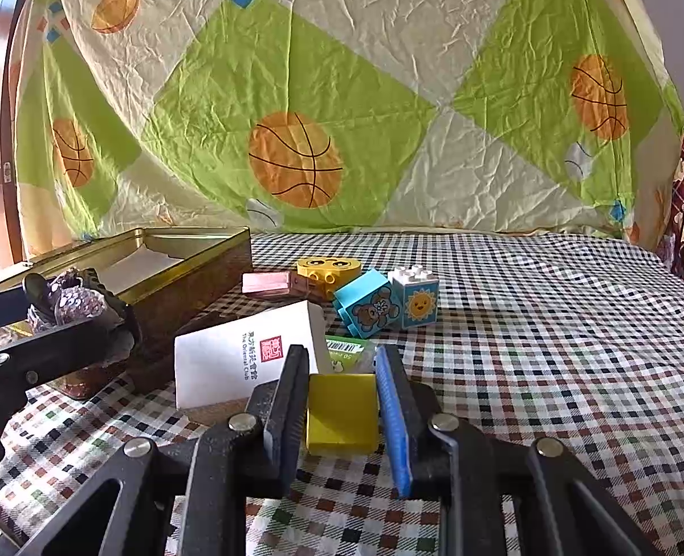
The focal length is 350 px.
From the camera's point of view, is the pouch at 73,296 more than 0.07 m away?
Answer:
yes
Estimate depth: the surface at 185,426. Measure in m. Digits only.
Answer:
0.163
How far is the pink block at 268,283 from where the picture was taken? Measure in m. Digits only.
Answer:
0.257
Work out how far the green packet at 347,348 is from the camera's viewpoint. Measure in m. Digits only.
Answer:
0.195
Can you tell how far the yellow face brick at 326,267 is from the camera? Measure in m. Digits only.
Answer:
0.324
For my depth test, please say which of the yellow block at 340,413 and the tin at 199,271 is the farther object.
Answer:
tin
